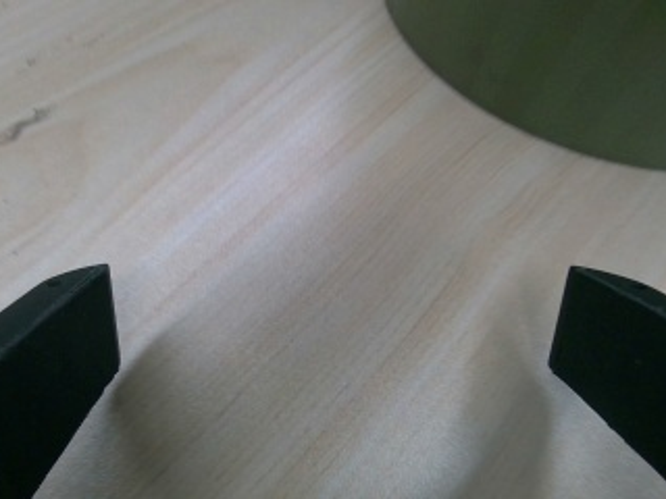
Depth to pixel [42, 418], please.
0.060 meters

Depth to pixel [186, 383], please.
0.098 meters

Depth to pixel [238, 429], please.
0.095 meters

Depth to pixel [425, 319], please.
0.111 meters

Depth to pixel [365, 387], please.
0.102 meters

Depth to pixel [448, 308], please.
0.113 meters

